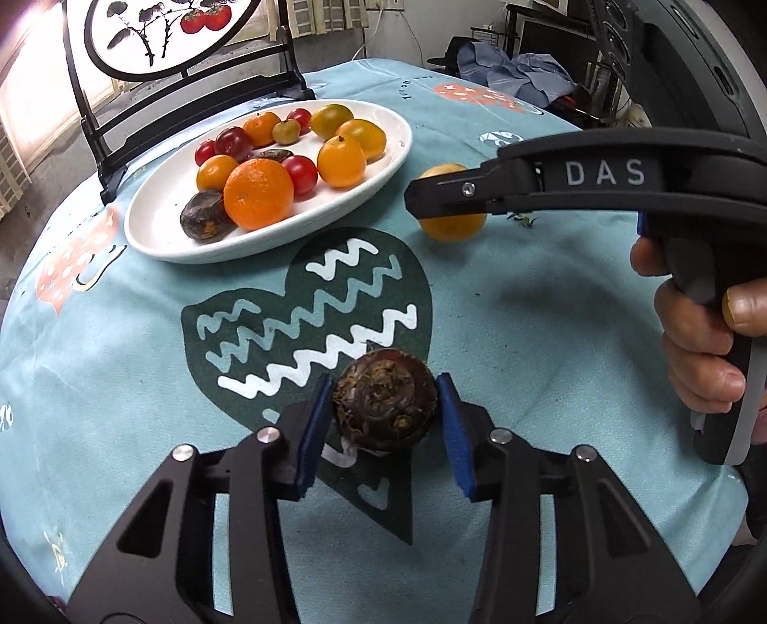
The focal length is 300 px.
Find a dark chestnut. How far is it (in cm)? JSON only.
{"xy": [384, 399], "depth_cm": 10.6}
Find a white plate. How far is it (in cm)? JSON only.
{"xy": [153, 228], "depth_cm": 18.5}
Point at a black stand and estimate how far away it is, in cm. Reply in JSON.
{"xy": [288, 83], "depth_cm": 37.6}
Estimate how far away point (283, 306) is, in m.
0.154
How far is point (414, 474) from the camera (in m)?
0.105
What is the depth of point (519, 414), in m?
0.117
